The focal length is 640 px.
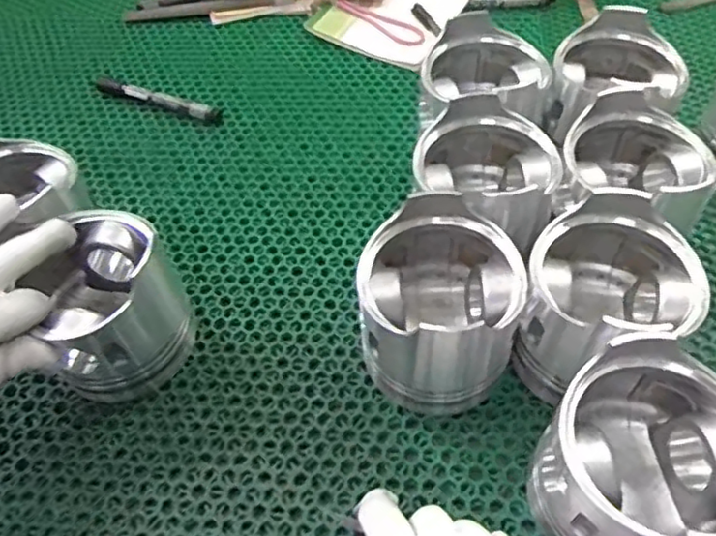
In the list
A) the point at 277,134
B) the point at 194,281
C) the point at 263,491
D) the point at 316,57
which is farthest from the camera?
the point at 316,57

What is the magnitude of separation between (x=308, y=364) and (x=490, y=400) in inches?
5.13

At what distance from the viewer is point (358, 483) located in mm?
412

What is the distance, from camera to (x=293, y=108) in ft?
2.072

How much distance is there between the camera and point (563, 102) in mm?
522

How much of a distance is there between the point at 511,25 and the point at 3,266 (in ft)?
1.853

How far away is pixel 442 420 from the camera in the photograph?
1.423 ft

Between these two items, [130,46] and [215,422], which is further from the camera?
[130,46]

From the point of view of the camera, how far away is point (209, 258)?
0.524m

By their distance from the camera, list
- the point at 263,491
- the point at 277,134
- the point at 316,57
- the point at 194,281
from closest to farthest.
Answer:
the point at 263,491
the point at 194,281
the point at 277,134
the point at 316,57

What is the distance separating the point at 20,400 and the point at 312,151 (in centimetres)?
31.4

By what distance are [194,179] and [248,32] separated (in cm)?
22.3

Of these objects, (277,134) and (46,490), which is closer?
(46,490)

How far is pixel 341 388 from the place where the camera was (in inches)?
17.78

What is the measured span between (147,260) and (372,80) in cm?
35.6

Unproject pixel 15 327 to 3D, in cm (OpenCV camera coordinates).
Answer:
(-20.2, 3.5, 37.6)

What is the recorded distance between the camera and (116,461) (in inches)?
16.83

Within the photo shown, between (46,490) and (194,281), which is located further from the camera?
(194,281)

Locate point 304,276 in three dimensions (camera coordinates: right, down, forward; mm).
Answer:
(-43, 7, 511)

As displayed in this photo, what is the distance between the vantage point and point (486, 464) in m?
0.415

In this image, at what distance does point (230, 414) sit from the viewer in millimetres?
444

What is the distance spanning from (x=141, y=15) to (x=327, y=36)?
8.67 inches

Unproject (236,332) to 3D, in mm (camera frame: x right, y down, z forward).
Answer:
(-92, 48, 482)
